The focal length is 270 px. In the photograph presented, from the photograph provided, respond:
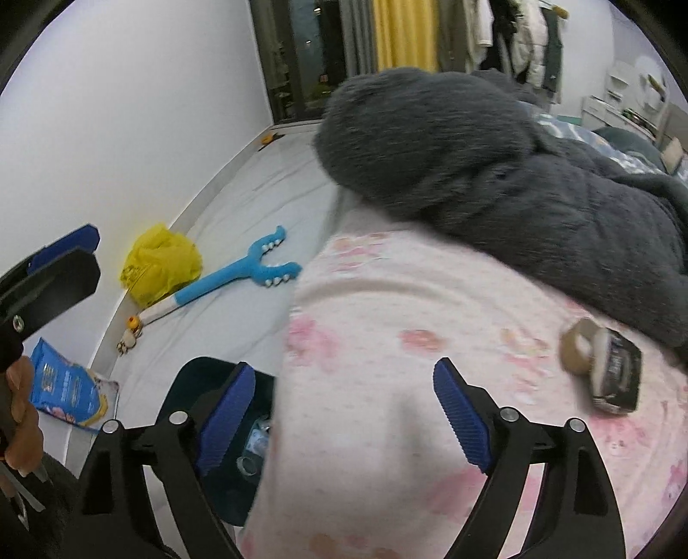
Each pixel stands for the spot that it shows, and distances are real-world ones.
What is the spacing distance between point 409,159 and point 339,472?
22.4cm

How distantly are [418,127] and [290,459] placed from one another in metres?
0.248

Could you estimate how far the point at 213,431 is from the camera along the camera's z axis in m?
0.069

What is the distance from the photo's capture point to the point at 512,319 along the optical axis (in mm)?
168

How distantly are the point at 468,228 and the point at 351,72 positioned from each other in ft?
5.748

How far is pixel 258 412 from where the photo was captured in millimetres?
544

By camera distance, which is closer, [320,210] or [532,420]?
[532,420]

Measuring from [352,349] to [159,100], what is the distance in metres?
1.329

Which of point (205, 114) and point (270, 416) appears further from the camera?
point (205, 114)

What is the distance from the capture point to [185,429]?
0.204ft

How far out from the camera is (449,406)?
0.302 feet

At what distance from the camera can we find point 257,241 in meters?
0.914

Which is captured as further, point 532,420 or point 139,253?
point 139,253

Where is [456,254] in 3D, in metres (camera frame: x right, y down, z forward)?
(0.096, -0.031, 0.211)

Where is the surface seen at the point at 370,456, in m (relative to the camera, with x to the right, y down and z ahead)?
(0.015, 0.092, 0.126)

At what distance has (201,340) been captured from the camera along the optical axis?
71.5 centimetres

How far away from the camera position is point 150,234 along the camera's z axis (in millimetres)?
786
